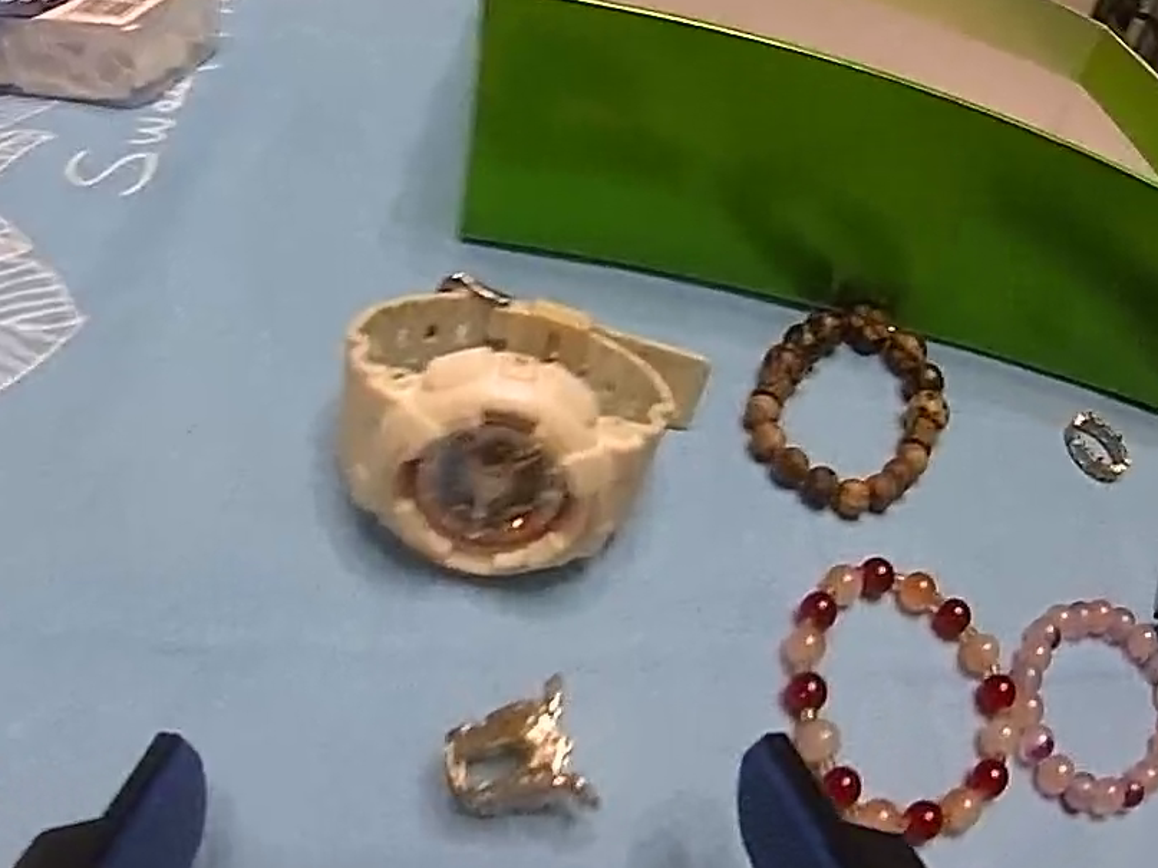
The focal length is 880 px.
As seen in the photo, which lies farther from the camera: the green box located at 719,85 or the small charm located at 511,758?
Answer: That's the green box.
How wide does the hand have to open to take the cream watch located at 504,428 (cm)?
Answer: About 5.6 cm across.
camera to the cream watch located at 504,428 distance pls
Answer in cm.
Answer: The camera is 14.1 cm from the cream watch located at 504,428.
